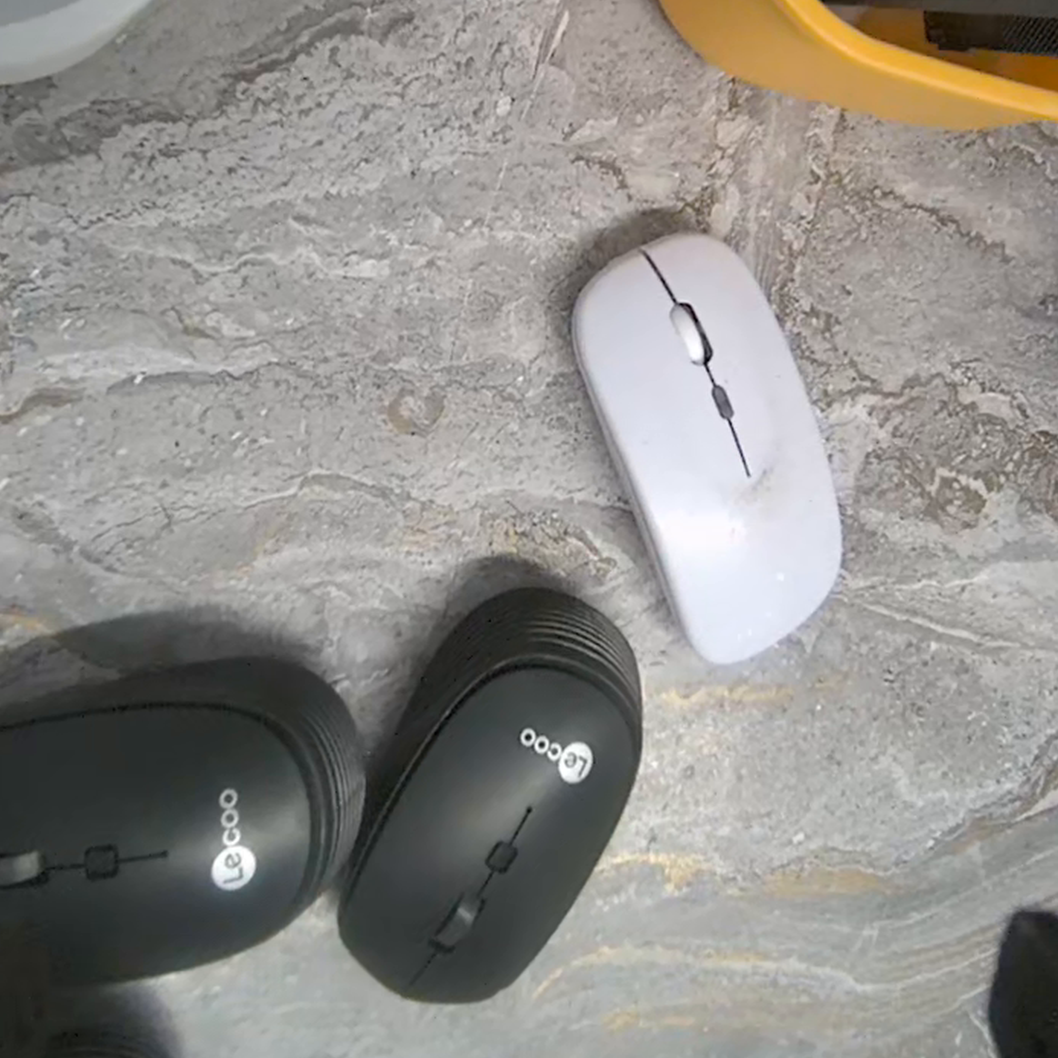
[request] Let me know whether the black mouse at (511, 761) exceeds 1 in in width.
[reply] Yes
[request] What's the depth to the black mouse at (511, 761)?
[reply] 24.0 cm
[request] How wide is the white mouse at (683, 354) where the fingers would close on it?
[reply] 5.5 cm
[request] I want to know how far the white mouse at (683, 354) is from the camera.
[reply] 26.3 cm
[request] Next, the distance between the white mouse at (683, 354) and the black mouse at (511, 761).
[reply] 10.3 cm
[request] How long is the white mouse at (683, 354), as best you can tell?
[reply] 10.6 cm
